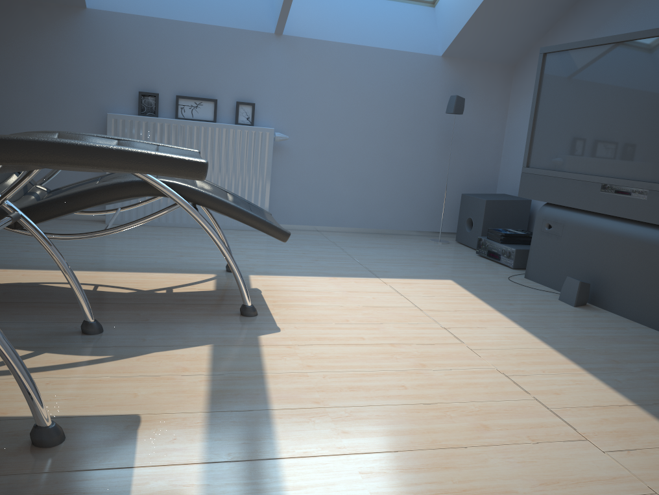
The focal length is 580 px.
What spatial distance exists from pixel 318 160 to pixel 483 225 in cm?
140

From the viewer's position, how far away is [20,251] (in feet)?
10.5

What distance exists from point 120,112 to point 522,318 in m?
3.14

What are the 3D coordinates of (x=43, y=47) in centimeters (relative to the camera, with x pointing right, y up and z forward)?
(-199, 139, 400)

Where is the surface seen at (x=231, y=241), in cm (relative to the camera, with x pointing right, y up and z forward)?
(-68, 4, 399)

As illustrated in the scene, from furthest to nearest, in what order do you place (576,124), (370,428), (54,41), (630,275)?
(54,41), (576,124), (630,275), (370,428)

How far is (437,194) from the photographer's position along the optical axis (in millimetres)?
4978

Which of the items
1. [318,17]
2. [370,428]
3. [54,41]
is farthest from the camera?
[318,17]

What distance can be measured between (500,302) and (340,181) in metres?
2.06

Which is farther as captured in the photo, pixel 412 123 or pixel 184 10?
pixel 412 123

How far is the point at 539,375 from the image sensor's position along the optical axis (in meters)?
2.08

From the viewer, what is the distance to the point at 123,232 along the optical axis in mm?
3989

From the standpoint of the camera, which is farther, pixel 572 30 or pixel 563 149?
pixel 572 30

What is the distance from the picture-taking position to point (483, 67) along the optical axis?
4.84m

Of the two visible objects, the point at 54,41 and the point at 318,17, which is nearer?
the point at 54,41

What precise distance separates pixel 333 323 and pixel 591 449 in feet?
3.75

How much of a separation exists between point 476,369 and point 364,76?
10.2 feet

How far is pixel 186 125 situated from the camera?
4.23 meters

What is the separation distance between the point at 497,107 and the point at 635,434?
374 centimetres

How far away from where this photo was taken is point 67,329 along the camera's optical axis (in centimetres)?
211

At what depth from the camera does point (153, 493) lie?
4.02ft

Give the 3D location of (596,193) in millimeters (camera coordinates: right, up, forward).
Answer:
(1484, 301, 3199)

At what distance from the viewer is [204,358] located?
6.41 ft
